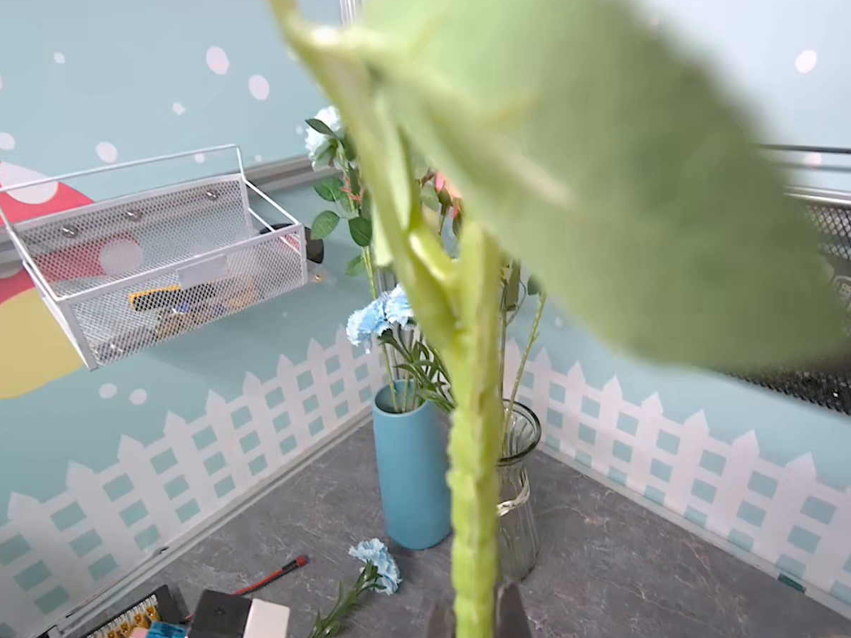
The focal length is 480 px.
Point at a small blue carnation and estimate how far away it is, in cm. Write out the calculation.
Pixel: (384, 556)
Endpoints: (362, 541), (395, 592)
Apparent size = sqrt((395 - 362)**2 + (592 - 541)**2) = 61 px
Physical size ~ 7.3 cm
Distance = focal length * physical size / apparent size = 480 * 7.3 / 61 = 57.4 cm
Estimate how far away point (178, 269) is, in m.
0.496
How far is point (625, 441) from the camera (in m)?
0.734
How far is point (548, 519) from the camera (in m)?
0.696
